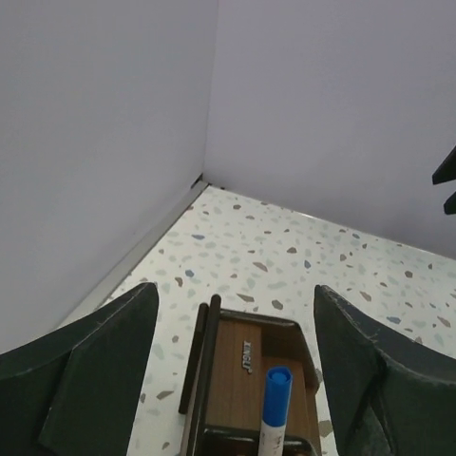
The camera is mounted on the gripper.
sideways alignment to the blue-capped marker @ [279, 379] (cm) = right by 2.3
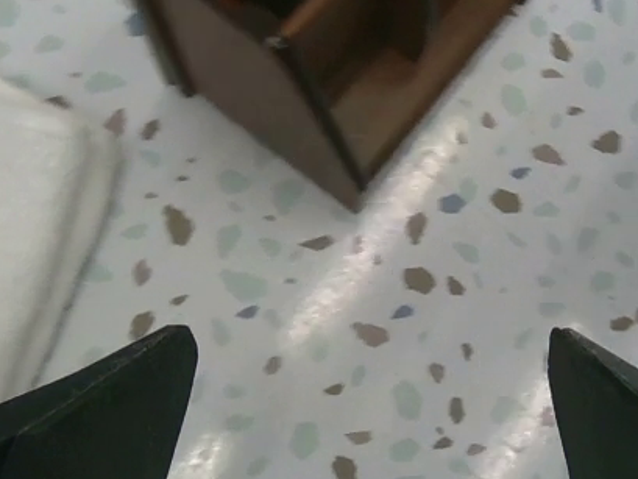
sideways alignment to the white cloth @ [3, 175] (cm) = left by 18.7
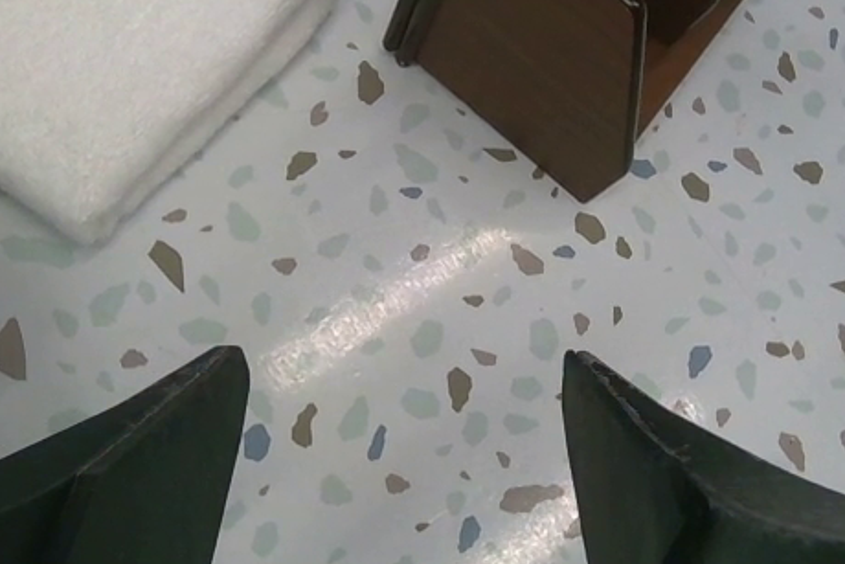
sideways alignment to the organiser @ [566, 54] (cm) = right by 6.2
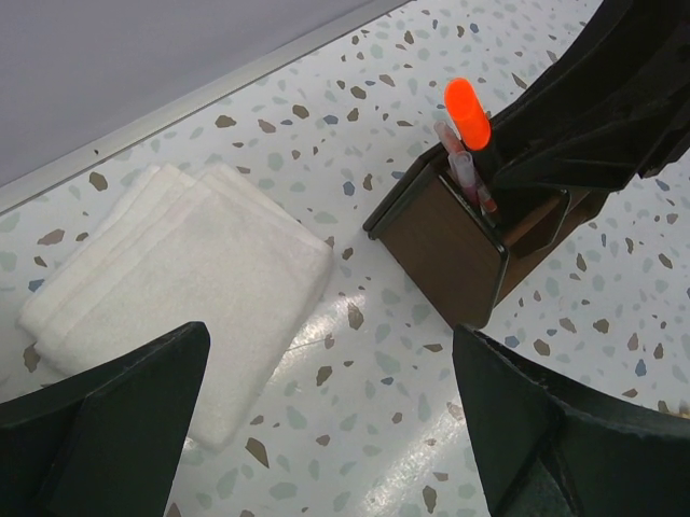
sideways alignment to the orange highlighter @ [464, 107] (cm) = right by 6.9
